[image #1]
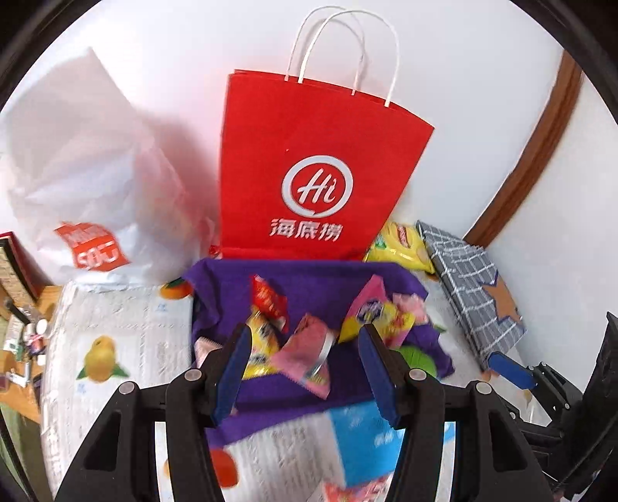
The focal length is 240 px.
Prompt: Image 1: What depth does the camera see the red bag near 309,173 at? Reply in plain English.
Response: Relative to the camera, the red bag near 309,173 sits at a depth of 246 mm.

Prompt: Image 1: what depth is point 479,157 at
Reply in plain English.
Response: The distance between the lens and point 479,157 is 376 mm.

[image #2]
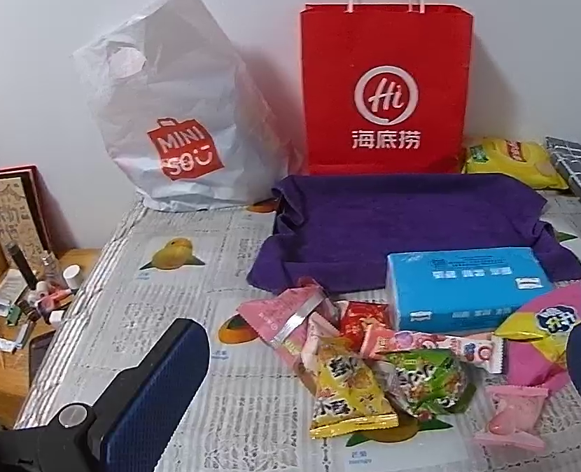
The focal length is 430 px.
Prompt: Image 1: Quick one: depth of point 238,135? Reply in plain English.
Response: In camera coordinates, point 238,135 has a depth of 195 mm.

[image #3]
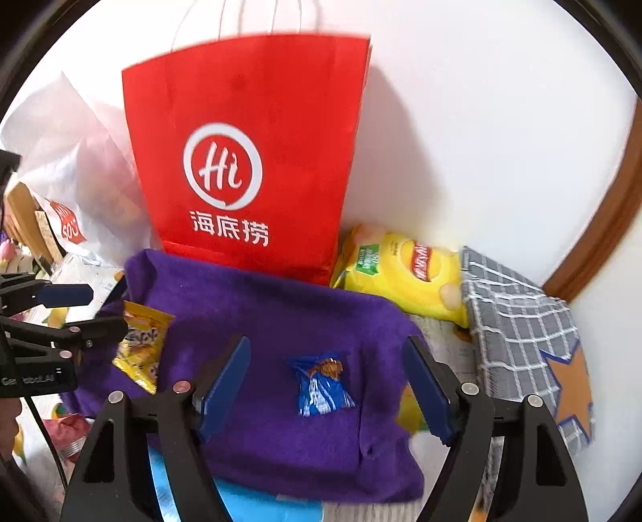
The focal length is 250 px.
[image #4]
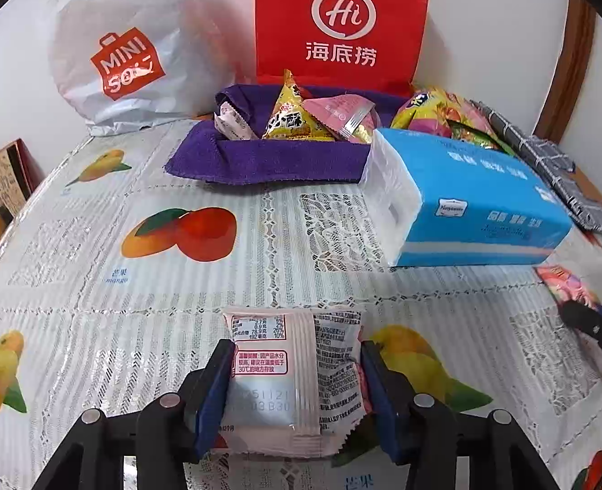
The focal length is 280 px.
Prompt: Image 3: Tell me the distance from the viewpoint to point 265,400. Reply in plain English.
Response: From where the picture was taken, point 265,400 is about 201 mm away.

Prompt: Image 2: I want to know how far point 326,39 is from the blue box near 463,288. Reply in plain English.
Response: Point 326,39 and the blue box near 463,288 are 352 mm apart.

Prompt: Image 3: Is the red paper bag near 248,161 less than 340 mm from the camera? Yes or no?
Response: yes

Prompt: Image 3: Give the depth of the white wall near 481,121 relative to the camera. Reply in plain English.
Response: The distance from the camera to the white wall near 481,121 is 204 mm.

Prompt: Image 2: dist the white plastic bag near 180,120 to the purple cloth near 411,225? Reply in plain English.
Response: The vector from the white plastic bag near 180,120 to the purple cloth near 411,225 has a length of 334 mm.

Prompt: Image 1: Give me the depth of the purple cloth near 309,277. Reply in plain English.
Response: The estimated depth of the purple cloth near 309,277 from the camera is 358 mm.

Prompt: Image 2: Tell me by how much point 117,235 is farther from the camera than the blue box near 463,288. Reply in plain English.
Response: Subtracting the depth of the blue box near 463,288 from that of point 117,235 gives 234 mm.

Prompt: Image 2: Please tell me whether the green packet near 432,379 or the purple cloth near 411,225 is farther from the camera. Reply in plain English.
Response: Between the green packet near 432,379 and the purple cloth near 411,225, the object deeper in the scene is the purple cloth.

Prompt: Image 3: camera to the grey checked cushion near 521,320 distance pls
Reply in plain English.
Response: The estimated depth of the grey checked cushion near 521,320 from the camera is 282 mm.

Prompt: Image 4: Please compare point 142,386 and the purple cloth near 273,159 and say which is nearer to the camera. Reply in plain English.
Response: Comparing point 142,386 and the purple cloth near 273,159, the smaller distance from the camera belongs to point 142,386.

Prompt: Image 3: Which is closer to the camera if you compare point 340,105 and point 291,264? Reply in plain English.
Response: Between point 340,105 and point 291,264, the lens is nearest to point 340,105.

